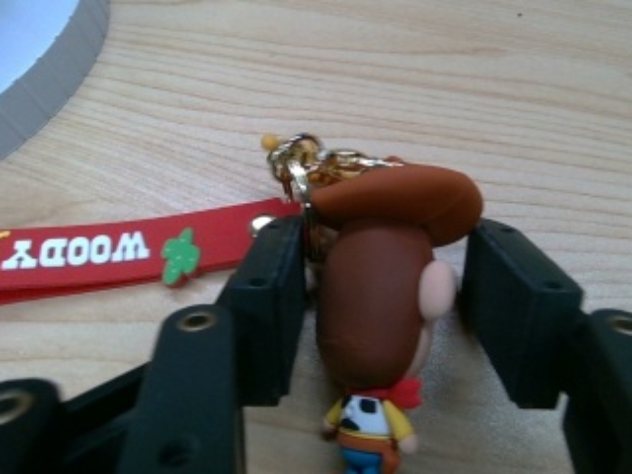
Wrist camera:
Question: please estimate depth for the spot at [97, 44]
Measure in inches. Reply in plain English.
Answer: The spot at [97, 44] has a depth from the camera of 6.2 in.

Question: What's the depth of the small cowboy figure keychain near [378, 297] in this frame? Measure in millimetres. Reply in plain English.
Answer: The small cowboy figure keychain near [378, 297] has a depth from the camera of 72 mm.

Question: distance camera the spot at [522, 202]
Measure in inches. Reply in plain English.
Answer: The distance from the camera to the spot at [522, 202] is 4.7 in.

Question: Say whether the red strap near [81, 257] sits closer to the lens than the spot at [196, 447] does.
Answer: no

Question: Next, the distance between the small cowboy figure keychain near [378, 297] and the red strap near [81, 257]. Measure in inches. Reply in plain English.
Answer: The distance of the small cowboy figure keychain near [378, 297] from the red strap near [81, 257] is about 3.2 in.

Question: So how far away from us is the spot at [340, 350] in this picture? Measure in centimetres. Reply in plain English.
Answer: From the lens, the spot at [340, 350] is about 7.2 cm away.

